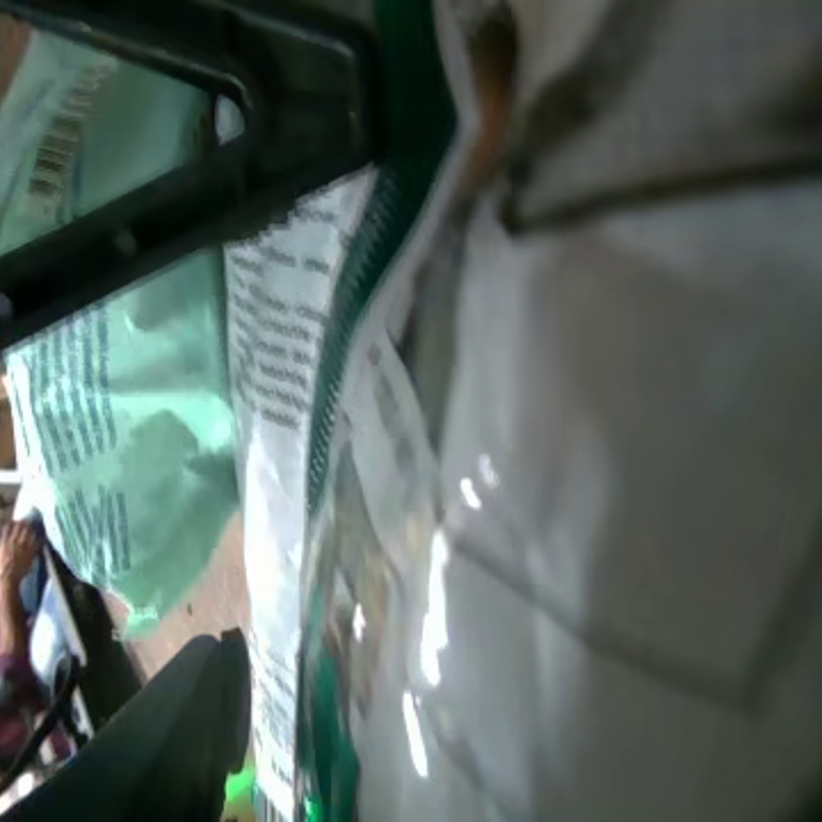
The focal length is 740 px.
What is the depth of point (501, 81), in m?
0.07
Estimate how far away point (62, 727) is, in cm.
42.6
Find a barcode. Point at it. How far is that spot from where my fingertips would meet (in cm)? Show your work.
Where the fingertips would meet: pixel (357, 681), depth ≈ 9.5 cm
Barcode: pixel (58, 149), depth ≈ 11.8 cm
Ahead = object depth − fingertip depth = 11.8 − 9.5 = 2.3 cm
Right of the fingertips ≈ -4.8 cm
Down from the fingertips ≈ -7.6 cm
Straight-line distance = √(ahead² + right² + down²) = √(2.3² + (-4.8)² + (-7.6)²) = 9.3 cm
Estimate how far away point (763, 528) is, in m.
0.06
